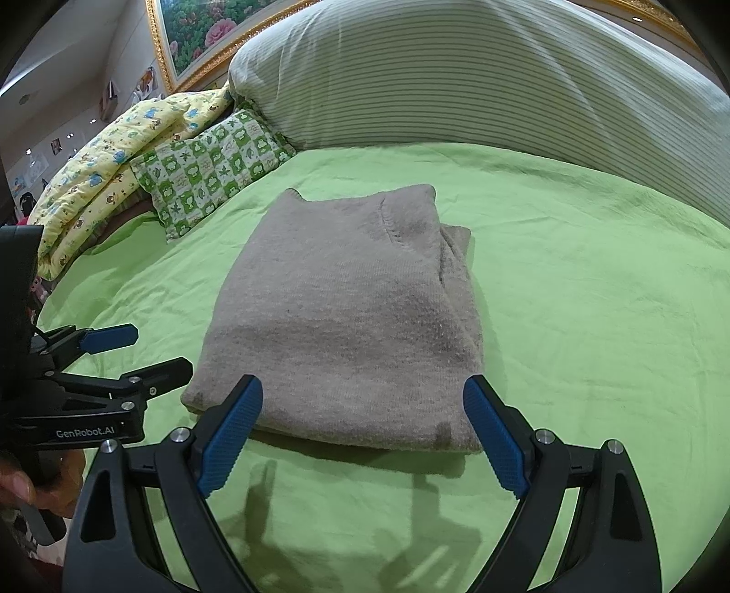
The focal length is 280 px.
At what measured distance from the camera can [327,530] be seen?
0.450 feet

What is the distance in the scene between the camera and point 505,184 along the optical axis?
0.34 meters

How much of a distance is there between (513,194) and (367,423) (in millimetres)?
340

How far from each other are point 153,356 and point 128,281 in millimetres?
256

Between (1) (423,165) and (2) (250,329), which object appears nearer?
(2) (250,329)

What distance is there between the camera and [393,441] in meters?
0.14

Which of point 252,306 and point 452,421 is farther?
point 252,306

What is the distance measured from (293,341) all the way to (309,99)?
49.8cm

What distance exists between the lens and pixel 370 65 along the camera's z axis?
0.34 m

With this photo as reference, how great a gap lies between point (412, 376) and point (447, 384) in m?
0.02

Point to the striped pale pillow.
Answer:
(502, 77)

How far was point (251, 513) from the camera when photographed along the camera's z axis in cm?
14.5

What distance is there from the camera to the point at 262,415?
162 mm

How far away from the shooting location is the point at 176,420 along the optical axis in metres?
0.20

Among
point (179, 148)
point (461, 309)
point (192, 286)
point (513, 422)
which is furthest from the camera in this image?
point (179, 148)

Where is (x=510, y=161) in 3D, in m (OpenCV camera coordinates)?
(0.219, -0.214, 0.340)

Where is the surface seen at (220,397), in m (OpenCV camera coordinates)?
(-0.099, 0.064, 0.170)

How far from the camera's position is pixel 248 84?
0.44 m
